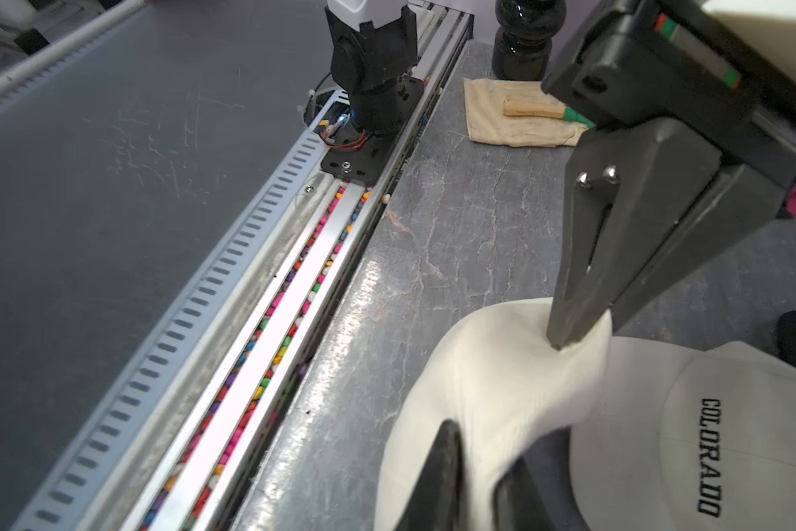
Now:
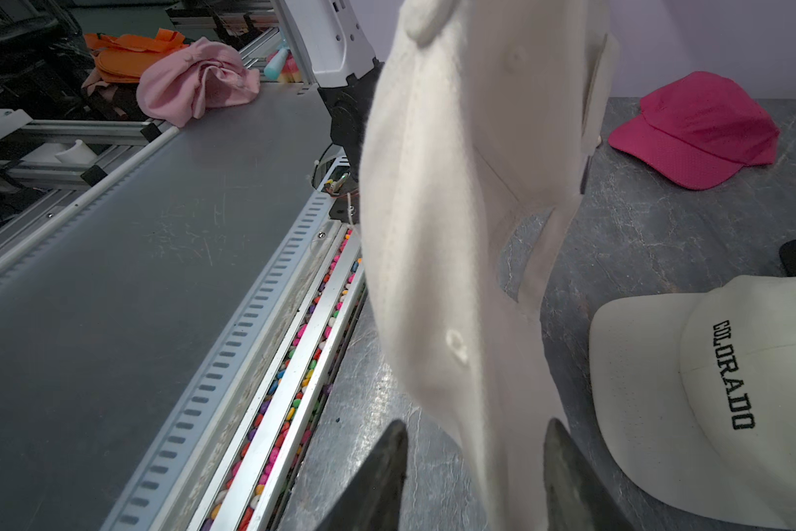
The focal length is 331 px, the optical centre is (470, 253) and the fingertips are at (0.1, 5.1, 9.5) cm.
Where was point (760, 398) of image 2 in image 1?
[734, 497]
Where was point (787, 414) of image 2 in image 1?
[757, 525]
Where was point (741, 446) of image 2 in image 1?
[700, 528]
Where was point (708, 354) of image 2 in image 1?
[692, 432]
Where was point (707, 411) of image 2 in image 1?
[675, 483]
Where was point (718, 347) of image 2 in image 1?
[703, 428]
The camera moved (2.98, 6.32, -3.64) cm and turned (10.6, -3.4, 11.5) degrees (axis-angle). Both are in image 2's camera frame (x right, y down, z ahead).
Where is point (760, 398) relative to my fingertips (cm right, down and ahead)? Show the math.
Same point in image 1: (734, 497)
Lens distortion: small
With the camera's turn undone = (734, 497) rotated by (-10.6, 3.4, -11.5) degrees = (878, 549)
Disparity in y = 549 - 398 = 151 px
Pixels from centre = 549 - 253 = 296 px
Depth = (focal length · move down - pixels from centre · move ahead) / disparity = (331 · 6.32 - 296 · (-3.64)) / 151 = (2091.92 - (-1077.44)) / 151 = 3169.36 / 151 = 21.0 cm
Right of the camera ≈ 18.5 cm
Down from the camera ≈ 8.6 cm
Offset = (right, down, depth) - fingertips = (18.5, 8.6, 21.0) - (0.1, 5.1, 9.5) = (18.4, 3.5, 11.5) cm
Is that point where the fingertips would close? no
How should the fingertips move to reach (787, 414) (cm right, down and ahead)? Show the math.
Same point in image 1: (757, 525)
Lens distortion: small
With the camera's turn undone = (757, 525) rotated by (-10.6, 3.4, -11.5) degrees = (923, 584)
Disparity in y = 584 - 414 = 170 px
Pixels from centre = 584 - 253 = 331 px
Depth = (focal length · move down - pixels from centre · move ahead) / disparity = (331 · 6.32 - 331 · (-3.64)) / 170 = (2091.92 - (-1204.84)) / 170 = 3296.76 / 170 = 19.4 cm
Right of the camera ≈ 18.6 cm
Down from the camera ≈ 8.8 cm
Offset = (right, down, depth) - fingertips = (18.6, 8.8, 19.4) - (0.1, 5.1, 9.5) = (18.5, 3.7, 9.9) cm
Is that point where the fingertips would close? no
